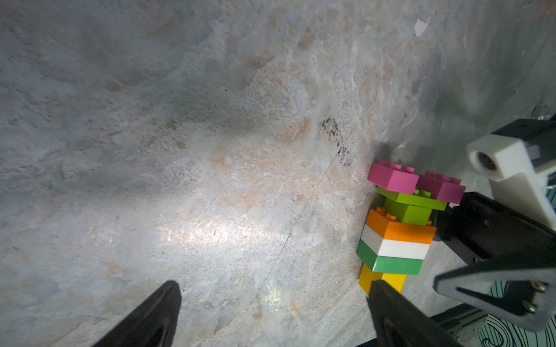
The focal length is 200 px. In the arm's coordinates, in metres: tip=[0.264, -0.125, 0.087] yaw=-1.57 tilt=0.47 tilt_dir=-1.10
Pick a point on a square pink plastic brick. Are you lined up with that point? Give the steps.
Square pink plastic brick: pixel (394, 177)
Going straight down, the gripper lands at: (236, 218)
Gap right in the image ≈ 0.154 m
Gap up in the image ≈ 0.022 m
Image right, in the arm's axes = (cos(yaw), sin(yaw)) = (cos(-1.57), sin(-1.57)) = (0.001, -1.000)
Image up, in the arm's axes = (-sin(yaw), cos(yaw)) = (1.000, 0.001)
Move = gap right × image right + gap up × image up = 0.154 × (0.001, -1.000) + 0.022 × (1.000, 0.001) = (0.022, -0.154) m
Target = tip + move = (0.264, -0.125) + (0.022, -0.154) = (0.286, -0.279) m
Distance to move = √(0.022² + (-0.154)²) = 0.156 m
Lined up (within 0.02 m)? 0.156 ≥ 0.02, so no
